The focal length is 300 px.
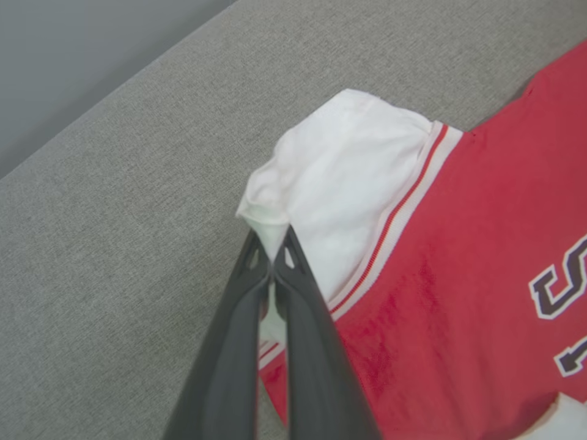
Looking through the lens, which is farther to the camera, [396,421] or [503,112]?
[503,112]

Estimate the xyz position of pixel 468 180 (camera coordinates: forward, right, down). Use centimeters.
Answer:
(18.1, 10.0, -2.3)

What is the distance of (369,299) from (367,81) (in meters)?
0.14

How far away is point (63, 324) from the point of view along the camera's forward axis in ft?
0.53

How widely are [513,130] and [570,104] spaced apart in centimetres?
4.5

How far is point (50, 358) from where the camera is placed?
0.514ft

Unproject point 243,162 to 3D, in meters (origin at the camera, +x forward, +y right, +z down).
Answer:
(0.181, -0.031, -0.036)

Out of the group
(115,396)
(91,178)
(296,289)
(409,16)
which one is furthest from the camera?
(409,16)

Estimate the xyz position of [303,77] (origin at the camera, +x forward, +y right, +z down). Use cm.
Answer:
(19.5, 0.7, -9.5)

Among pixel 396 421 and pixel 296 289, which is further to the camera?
pixel 396 421

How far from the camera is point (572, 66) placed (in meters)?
0.20

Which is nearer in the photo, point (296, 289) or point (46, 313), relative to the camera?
point (296, 289)

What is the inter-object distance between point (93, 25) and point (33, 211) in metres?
0.27

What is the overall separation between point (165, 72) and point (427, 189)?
0.637 feet

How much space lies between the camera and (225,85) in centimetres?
19.6

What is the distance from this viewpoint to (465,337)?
0.547 feet

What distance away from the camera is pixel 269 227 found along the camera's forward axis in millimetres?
91

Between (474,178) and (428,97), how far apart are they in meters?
0.06

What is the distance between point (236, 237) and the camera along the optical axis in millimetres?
172

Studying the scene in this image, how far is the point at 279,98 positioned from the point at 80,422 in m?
0.23

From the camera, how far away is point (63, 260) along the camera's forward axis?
0.17 metres

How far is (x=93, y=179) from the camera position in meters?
0.18

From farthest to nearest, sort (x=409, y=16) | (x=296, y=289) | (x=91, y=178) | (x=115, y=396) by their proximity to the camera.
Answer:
(x=409, y=16)
(x=91, y=178)
(x=115, y=396)
(x=296, y=289)
